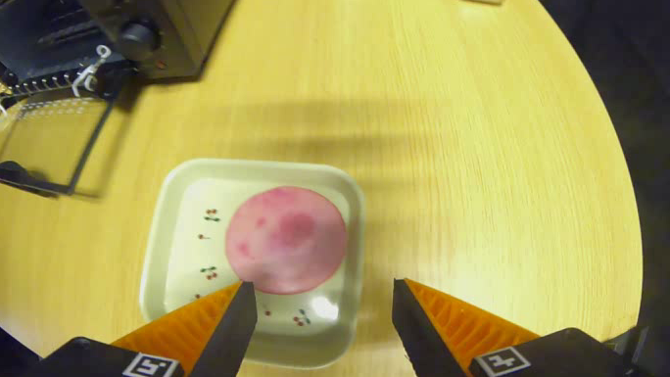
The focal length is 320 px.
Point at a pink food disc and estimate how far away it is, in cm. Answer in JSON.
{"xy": [286, 239], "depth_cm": 20.4}
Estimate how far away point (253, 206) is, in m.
0.22
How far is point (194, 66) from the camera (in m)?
0.25
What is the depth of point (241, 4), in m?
0.34
